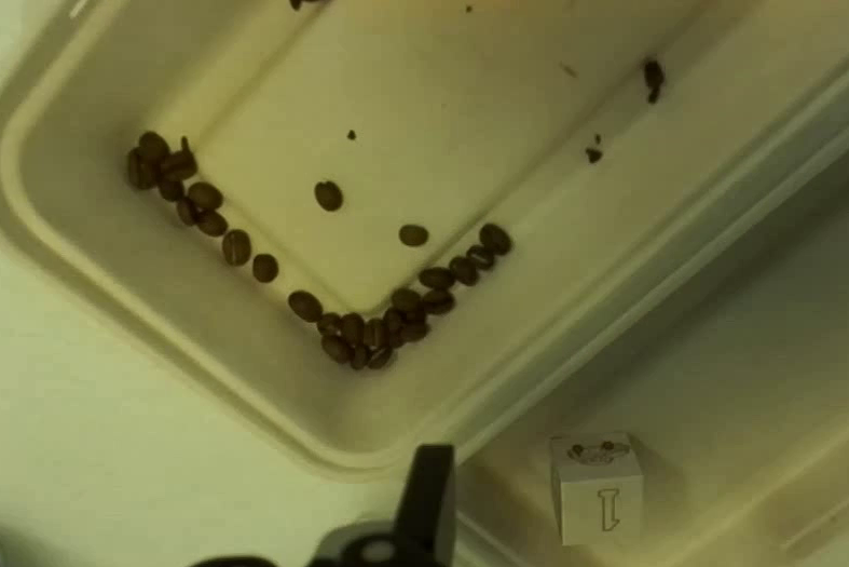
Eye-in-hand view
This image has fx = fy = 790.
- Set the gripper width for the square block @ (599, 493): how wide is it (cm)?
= 3.3
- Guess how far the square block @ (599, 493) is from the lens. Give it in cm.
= 28.3
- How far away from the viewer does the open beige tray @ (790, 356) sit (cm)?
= 30.1
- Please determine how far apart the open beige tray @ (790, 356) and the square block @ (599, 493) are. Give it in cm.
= 9.1
